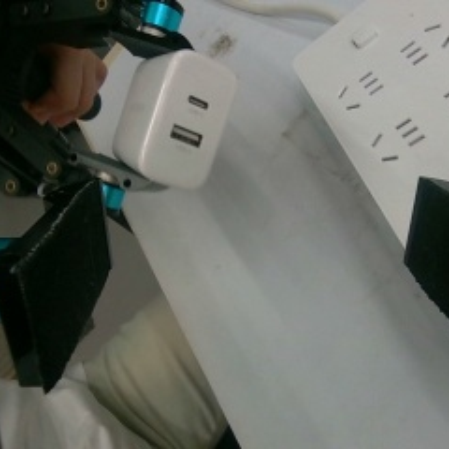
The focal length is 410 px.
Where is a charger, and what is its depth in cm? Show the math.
Location: (178, 103)
Edges: (153, 180), (195, 52)
Apparent size = sqrt((195 - 153)^2 + (180 - 52)^2) = 135 px
Actual size: about 5.1 cm
Depth = focal length * actual size / apparent size = 410 * 5.1 / 135 = 15.5 cm
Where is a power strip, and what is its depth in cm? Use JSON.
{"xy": [442, 109], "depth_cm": 18.3}
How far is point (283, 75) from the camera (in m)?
0.306
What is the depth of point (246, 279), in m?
0.254
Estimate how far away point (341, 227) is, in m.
0.227
